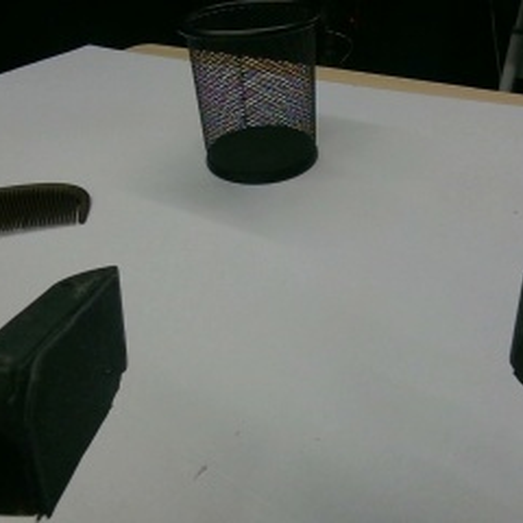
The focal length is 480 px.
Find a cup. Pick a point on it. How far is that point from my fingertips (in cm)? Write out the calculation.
Where the fingertips would meet: at (313, 288), depth ≈ 11.2 cm
Cup: at (249, 38), depth ≈ 26.3 cm
Forward = object depth - fingertip depth = 26.3 - 11.2 = 15.1 cm
Right of the fingertips ≈ -2.3 cm
Down from the fingertips ≈ -13.0 cm
Distance = √(forward² + right² + down²) = √(15.1² + (-2.3)² + (-13.0)²) = 20.1 cm
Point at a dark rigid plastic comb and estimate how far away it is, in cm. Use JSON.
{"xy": [27, 205], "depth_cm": 31.3}
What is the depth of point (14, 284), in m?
0.258
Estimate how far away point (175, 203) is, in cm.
31.4
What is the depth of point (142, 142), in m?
0.389
